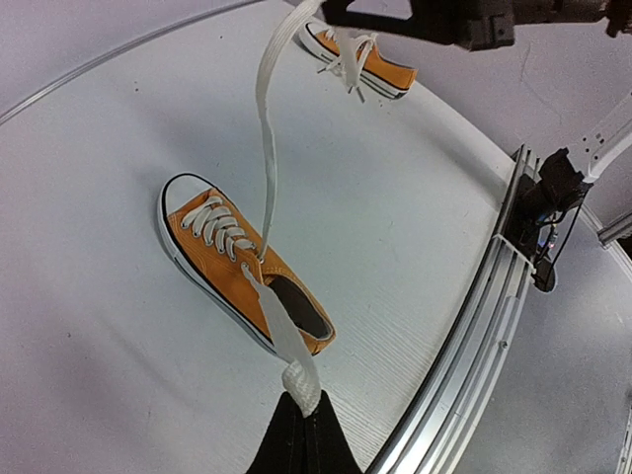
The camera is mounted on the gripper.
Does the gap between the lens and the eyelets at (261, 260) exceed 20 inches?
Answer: No
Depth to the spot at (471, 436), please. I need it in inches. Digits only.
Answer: 12.8
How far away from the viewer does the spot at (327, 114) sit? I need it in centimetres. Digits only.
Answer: 52.9
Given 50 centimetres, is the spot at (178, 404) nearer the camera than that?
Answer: Yes
